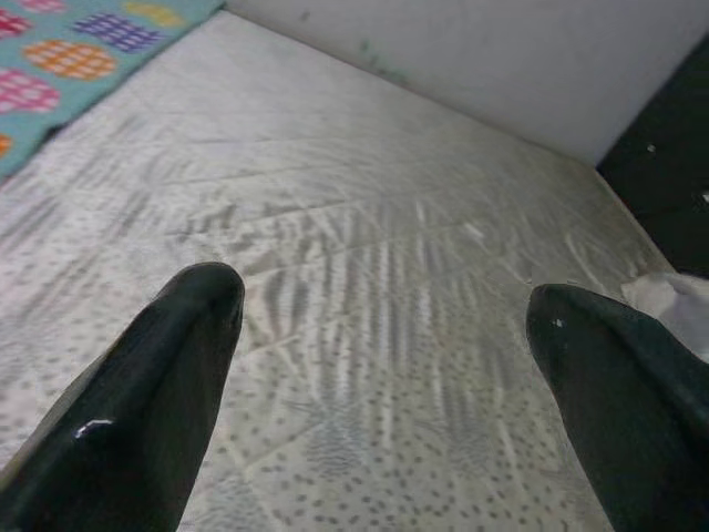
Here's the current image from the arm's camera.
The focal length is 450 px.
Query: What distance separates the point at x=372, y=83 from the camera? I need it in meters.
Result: 1.189
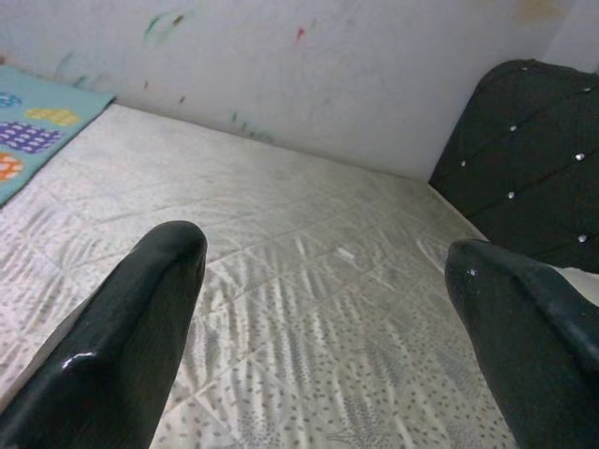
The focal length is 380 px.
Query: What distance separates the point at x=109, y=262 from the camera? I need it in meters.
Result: 0.586
